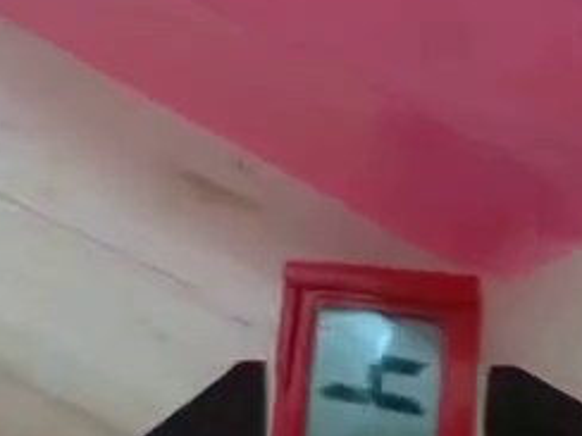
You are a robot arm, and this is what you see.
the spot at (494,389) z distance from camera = 10 centimeters.
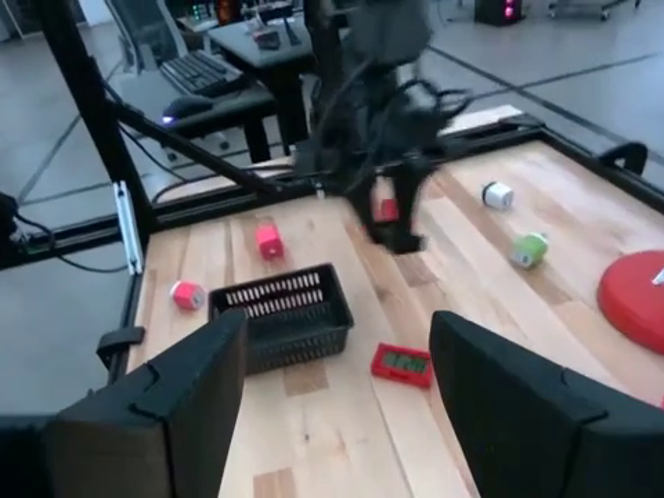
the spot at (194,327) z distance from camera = 57 centimeters.
